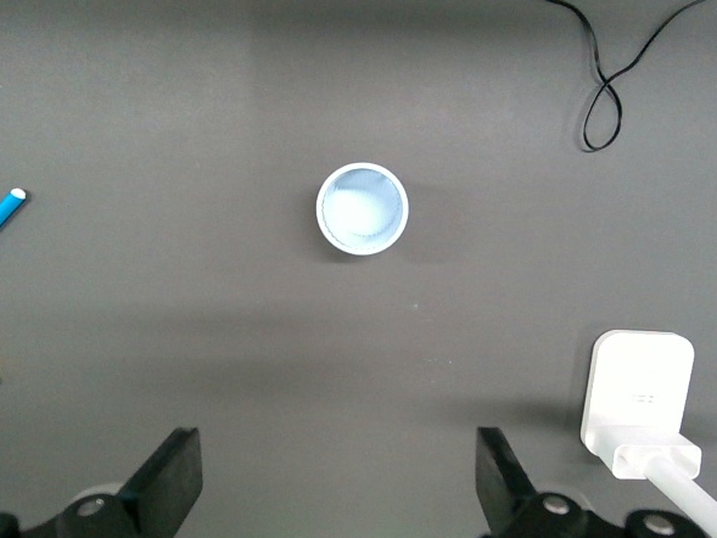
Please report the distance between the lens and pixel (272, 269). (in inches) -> Somewhere near 22.8 in.
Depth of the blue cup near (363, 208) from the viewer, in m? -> 0.555 m or so.
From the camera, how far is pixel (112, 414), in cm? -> 62.2 cm, roughly.
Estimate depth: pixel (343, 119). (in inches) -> Somewhere near 21.4 in.
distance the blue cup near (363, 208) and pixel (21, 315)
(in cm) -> 45.9 cm or so.
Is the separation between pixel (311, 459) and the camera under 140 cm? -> Yes
